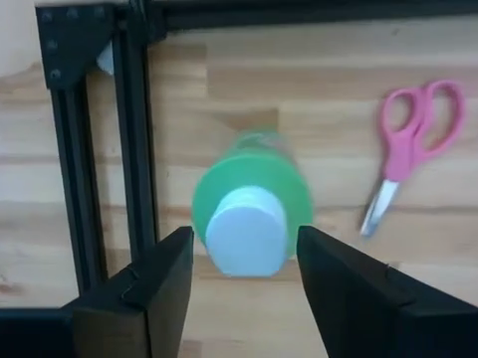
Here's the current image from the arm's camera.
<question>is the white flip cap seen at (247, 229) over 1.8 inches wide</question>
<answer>No.</answer>
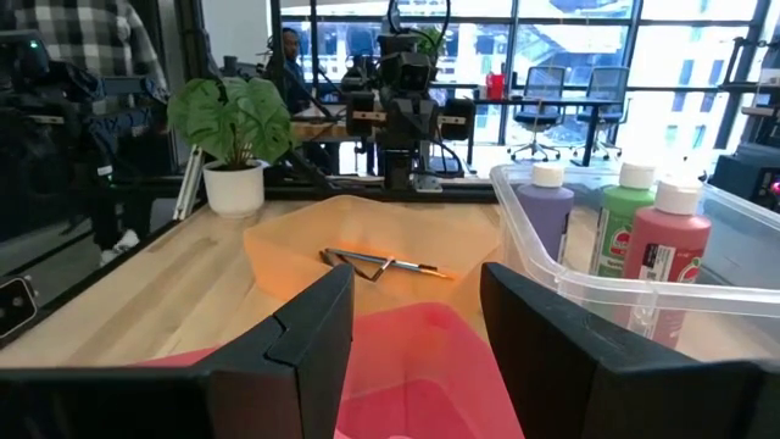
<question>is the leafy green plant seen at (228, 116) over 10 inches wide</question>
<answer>No.</answer>
